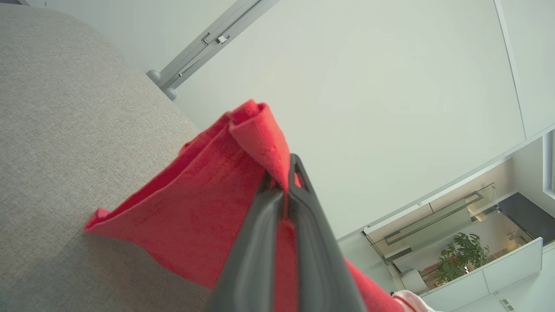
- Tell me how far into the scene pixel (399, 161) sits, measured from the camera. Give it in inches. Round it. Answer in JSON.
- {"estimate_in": 32}
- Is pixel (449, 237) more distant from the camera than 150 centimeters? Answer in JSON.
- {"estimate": true}
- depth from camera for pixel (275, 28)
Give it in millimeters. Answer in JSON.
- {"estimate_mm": 617}
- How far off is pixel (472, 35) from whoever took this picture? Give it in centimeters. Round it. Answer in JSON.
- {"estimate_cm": 64}
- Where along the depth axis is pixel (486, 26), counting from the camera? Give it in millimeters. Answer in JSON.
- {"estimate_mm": 626}
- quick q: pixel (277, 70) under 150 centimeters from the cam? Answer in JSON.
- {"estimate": true}
